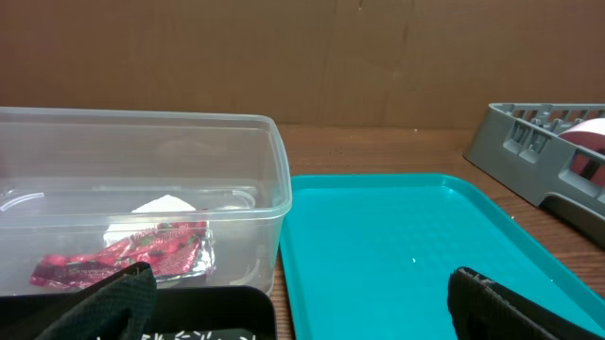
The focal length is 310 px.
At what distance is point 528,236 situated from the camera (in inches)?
14.41

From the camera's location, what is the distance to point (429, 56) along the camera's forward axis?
59.6cm

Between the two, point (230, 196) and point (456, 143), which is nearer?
point (230, 196)

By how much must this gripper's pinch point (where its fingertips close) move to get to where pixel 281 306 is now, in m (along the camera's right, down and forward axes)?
(-0.019, 0.086, 0.175)

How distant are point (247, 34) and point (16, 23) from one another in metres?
0.35

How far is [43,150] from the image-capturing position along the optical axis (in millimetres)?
341

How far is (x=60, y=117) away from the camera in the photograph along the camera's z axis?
0.32 m

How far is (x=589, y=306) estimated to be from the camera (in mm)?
298

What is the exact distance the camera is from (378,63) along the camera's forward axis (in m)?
0.59

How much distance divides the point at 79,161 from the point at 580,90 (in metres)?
0.97

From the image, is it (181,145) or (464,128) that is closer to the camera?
(181,145)

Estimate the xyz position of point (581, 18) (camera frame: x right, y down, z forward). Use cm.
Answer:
(55.1, -30.3, 60.3)

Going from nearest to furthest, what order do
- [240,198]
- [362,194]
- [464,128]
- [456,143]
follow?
[240,198]
[362,194]
[456,143]
[464,128]

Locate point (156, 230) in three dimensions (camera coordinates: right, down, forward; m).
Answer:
(-0.102, 0.041, 0.212)

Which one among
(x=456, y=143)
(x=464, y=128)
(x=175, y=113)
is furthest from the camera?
(x=464, y=128)

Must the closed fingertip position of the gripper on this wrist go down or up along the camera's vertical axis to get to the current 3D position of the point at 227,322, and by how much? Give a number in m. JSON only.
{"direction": "down", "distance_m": 0.086}

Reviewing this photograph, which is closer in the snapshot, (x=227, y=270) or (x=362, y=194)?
(x=227, y=270)

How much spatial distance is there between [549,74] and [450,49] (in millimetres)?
256

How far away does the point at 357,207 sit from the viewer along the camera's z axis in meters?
0.41

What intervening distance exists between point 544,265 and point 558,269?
1.2 cm

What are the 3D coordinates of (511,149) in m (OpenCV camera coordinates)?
(0.343, -0.036, 0.501)

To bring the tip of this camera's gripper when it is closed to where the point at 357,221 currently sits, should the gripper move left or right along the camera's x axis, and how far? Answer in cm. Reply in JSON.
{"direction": "right", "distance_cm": 6.8}

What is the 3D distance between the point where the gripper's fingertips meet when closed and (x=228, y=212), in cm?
12.7

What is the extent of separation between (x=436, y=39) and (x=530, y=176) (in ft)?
0.98

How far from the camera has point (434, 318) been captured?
275 mm

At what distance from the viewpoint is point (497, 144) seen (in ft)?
1.73

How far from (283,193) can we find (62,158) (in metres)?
0.28
